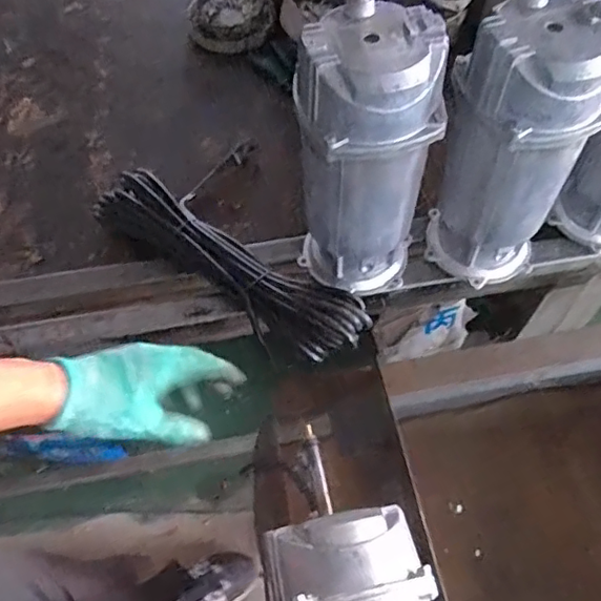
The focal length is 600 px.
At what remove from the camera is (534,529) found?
2.341ft

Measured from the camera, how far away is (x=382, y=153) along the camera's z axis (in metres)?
0.532

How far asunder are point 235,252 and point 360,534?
0.358 meters

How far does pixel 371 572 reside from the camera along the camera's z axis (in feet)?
1.456

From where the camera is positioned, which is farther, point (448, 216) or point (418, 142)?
point (448, 216)

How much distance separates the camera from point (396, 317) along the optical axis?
4.710 feet

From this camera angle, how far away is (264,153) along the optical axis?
32.94 inches

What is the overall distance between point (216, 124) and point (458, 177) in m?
0.397

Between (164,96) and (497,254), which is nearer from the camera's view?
(497,254)

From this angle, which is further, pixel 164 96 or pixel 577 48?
pixel 164 96

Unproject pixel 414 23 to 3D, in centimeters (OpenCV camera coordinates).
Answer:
(9.6, -23.3, 51.4)

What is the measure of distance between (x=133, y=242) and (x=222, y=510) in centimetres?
83.1

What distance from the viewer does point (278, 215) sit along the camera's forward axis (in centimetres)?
79.6

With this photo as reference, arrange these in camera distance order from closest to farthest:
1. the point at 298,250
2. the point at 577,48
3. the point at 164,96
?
the point at 577,48 < the point at 298,250 < the point at 164,96

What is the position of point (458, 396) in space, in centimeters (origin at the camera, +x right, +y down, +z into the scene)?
(18.3, 11.1, 68.9)

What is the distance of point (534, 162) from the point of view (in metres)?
0.555

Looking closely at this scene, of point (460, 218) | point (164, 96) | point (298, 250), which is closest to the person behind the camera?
point (460, 218)

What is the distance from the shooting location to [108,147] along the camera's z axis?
2.831ft

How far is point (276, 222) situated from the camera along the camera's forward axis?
79.5 cm

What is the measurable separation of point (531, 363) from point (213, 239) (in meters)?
0.395

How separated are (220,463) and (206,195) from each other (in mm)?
771

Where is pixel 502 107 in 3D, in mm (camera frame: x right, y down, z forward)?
(176, -167, 528)

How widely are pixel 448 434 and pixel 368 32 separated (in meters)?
0.476
